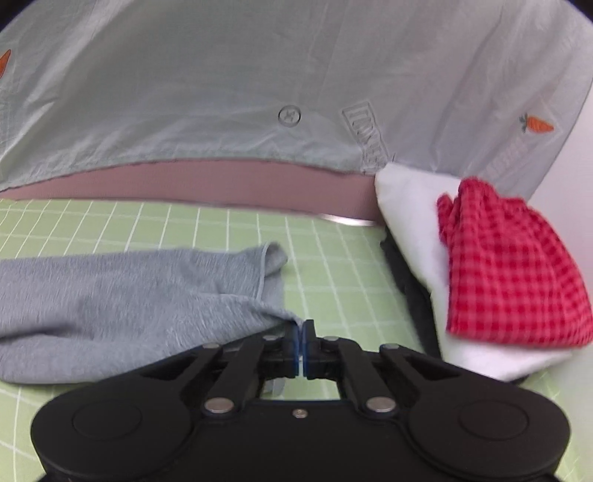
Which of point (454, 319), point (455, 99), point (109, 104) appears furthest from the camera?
point (455, 99)

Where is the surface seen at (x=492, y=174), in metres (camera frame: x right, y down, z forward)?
(0.332, -0.143, 0.386)

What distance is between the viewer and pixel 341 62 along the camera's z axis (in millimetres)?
264

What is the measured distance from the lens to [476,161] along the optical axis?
1.251 ft

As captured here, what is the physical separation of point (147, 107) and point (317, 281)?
0.29 m

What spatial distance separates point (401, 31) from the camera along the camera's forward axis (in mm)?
231

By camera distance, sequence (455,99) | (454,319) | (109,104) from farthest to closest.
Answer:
(455,99) > (109,104) > (454,319)

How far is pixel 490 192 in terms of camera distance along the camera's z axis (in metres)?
0.25

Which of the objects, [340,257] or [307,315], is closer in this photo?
[307,315]

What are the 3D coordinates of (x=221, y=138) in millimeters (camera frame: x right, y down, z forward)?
(-99, -145, 307)

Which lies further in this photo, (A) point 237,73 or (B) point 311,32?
(A) point 237,73

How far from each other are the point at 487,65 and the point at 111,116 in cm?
50.7

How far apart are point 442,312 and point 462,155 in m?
0.30

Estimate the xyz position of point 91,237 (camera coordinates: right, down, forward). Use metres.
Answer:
(-0.235, -0.022, 0.242)

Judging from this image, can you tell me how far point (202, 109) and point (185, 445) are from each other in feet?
1.08

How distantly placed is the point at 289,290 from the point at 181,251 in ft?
0.38

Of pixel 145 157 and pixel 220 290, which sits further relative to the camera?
pixel 145 157

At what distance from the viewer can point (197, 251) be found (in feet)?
0.88

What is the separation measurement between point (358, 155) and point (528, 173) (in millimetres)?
313

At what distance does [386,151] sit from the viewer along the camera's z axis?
367 mm

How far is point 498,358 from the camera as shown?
18.4 centimetres

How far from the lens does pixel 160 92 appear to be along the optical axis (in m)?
0.25

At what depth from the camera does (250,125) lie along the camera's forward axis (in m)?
0.31
